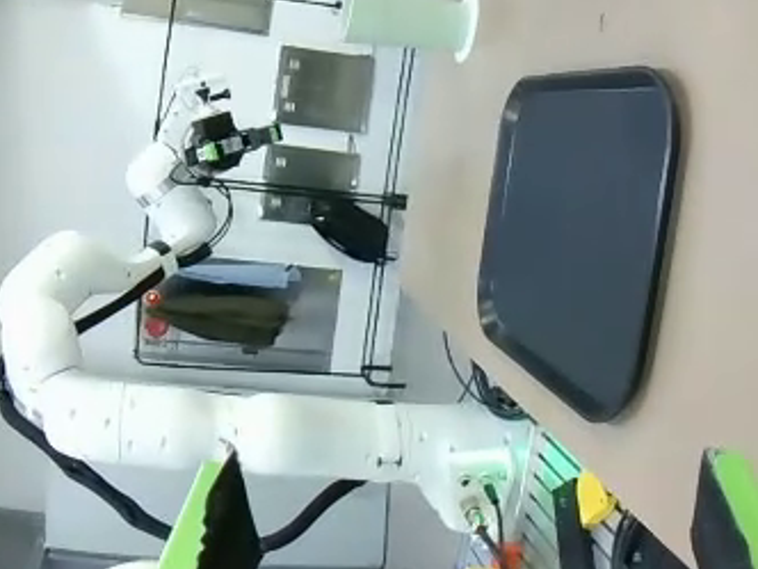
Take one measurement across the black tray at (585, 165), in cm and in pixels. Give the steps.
Real size ≈ 26.4 cm
Edges: (552, 389), (600, 71)
Size in pixels = √((600 − 552)² + (389 − 71)²) = 322 px
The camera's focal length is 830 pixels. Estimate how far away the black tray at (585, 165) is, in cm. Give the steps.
Distance = focal length × real size ÷ size in pixels = 830 × 26.4 ÷ 322 = 68.0 cm
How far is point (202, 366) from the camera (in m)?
4.333
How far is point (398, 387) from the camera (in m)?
4.535
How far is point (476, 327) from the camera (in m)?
0.898
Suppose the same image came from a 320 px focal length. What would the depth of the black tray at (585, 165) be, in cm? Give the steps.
Distance = focal length × real size ÷ size in pixels = 320 × 26.4 ÷ 322 = 26.2 cm
